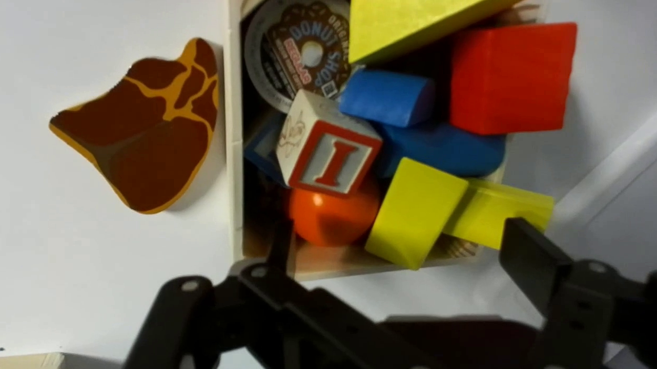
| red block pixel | column 512, row 77 |
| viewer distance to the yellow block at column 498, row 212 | 0.170 m |
